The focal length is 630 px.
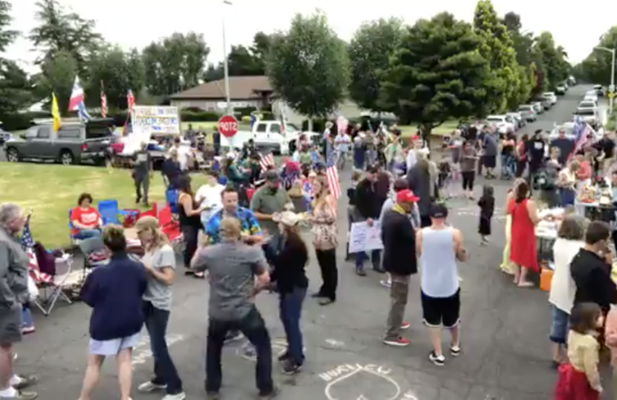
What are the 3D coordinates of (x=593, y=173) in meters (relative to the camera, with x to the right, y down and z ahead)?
(7.38, -0.69, 16.34)

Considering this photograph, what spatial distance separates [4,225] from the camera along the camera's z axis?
18.6ft

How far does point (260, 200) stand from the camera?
27.8 ft

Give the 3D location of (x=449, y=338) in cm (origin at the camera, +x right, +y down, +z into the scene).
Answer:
(166, 163, 743)

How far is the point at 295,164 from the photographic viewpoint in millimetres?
16766

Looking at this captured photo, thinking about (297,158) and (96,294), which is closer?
(96,294)

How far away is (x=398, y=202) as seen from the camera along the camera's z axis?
7.21 meters

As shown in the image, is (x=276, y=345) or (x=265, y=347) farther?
(x=276, y=345)

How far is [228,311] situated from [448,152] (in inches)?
990

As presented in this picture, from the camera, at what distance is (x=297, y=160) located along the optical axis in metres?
18.4

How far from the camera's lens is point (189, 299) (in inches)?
354

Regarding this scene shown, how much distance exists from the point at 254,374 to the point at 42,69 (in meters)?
64.8

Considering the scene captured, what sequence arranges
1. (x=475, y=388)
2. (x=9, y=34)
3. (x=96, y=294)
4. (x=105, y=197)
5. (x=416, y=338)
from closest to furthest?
(x=96, y=294) < (x=475, y=388) < (x=416, y=338) < (x=105, y=197) < (x=9, y=34)

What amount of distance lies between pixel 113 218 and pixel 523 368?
27.0ft

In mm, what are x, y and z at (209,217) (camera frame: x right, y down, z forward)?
(-1516, 265, 9617)

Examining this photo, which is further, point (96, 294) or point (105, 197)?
point (105, 197)

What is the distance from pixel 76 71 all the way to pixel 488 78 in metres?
38.4

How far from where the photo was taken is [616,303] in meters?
5.79

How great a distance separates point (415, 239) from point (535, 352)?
1.86m

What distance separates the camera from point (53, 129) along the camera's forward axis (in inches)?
1017

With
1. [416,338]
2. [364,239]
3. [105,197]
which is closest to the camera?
[416,338]

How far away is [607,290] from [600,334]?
1.28ft

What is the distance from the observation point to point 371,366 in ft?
22.0
